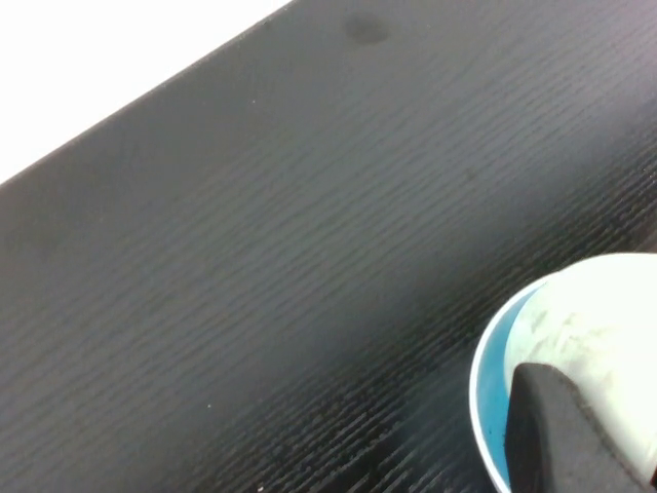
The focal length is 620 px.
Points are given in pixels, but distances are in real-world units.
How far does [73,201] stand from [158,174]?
0.135ft

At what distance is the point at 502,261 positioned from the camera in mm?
285

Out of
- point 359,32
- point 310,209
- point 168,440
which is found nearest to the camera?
point 168,440

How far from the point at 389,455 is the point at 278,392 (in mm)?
52

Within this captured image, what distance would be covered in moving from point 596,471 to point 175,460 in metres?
0.21

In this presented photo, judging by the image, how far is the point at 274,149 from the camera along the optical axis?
1.013 feet

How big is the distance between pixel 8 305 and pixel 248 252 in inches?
4.22

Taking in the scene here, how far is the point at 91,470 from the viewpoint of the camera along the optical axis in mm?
252

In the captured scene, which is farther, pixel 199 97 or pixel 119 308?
pixel 199 97

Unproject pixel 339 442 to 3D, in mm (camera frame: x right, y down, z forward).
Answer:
(3, 77, 255)

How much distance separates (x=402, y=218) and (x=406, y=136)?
45mm

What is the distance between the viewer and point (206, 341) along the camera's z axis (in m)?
0.27

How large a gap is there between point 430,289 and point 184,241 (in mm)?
115

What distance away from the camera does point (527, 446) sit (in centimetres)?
10.0

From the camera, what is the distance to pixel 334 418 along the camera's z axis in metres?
0.26

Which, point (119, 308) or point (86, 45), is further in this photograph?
point (86, 45)

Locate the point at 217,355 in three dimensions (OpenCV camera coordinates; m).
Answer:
(-0.049, 0.045, 0.269)

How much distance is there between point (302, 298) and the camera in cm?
27.9

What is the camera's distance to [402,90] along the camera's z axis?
1.053ft

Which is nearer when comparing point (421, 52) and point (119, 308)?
point (119, 308)

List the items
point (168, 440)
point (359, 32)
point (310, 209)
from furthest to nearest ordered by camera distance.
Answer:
point (359, 32), point (310, 209), point (168, 440)

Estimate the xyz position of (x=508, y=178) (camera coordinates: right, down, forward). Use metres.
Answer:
(0.085, -0.036, 0.302)

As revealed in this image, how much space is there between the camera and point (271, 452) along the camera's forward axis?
25.4 cm
